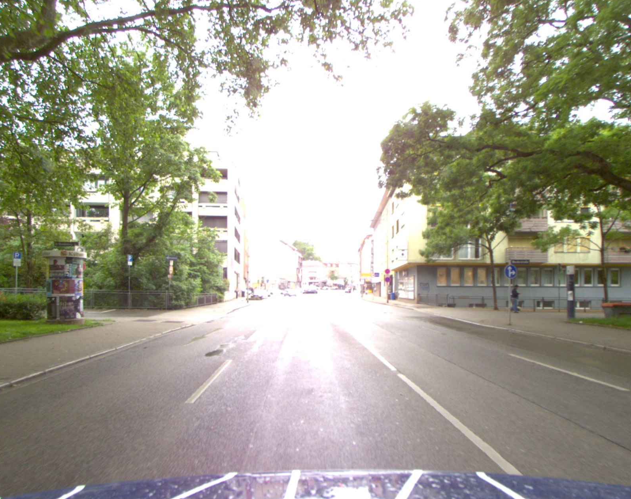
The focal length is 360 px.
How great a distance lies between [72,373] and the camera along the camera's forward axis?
274 inches

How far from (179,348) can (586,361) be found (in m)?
10.3

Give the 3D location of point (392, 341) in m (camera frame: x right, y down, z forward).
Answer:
(2.34, 2.82, 10.90)

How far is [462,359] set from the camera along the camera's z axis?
8.25 meters

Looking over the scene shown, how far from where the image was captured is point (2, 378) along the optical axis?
610 cm

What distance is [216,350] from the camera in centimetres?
952

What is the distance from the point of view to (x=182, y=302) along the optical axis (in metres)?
23.0

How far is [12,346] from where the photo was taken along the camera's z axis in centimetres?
911

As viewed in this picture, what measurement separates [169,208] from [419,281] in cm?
2282

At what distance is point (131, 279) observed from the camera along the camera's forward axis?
907 inches

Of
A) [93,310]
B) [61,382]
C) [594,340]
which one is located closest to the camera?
[61,382]

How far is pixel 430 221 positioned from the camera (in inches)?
1105

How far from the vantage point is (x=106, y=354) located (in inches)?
339

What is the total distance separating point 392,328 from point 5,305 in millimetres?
16959

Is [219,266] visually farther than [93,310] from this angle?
Yes

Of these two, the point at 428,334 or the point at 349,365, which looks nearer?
the point at 349,365

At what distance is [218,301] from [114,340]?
2228 centimetres

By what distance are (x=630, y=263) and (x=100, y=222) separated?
52.6m

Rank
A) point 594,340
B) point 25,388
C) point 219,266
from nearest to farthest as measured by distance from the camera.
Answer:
point 25,388 < point 594,340 < point 219,266

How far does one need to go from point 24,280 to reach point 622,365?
32113mm

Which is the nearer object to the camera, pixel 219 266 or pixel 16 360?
pixel 16 360

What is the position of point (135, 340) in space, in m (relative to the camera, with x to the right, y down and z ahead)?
(-5.82, 2.92, 11.03)

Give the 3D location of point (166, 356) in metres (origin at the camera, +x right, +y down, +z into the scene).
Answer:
(-3.75, 2.68, 8.58)
